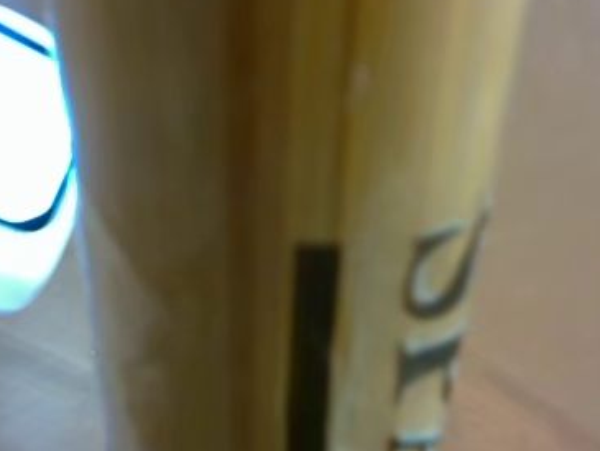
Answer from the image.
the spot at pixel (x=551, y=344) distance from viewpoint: 0.48 meters
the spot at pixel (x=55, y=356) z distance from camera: 0.28 meters
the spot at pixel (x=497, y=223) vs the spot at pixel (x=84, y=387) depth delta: 0.09 meters
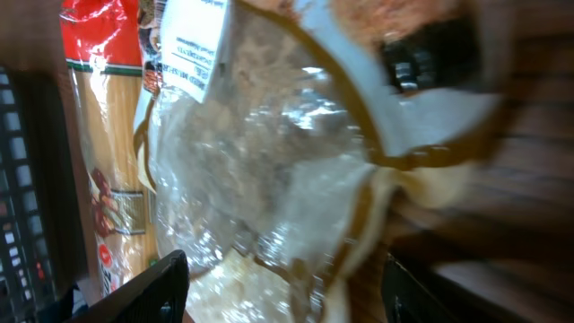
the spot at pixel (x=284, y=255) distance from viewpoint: 0.10 meters
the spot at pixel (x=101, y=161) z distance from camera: 0.19 meters
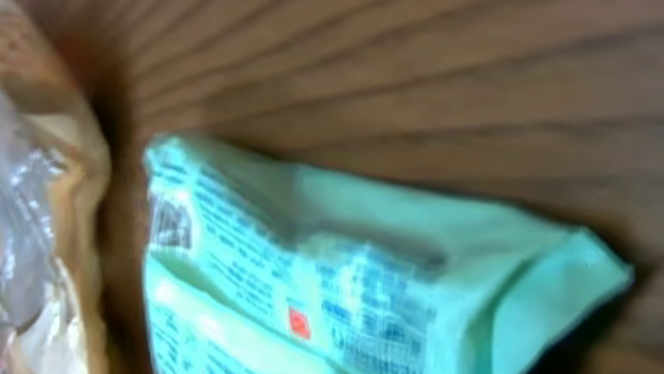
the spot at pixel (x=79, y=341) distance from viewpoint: 0.23 meters
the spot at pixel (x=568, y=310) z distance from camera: 0.07 meters
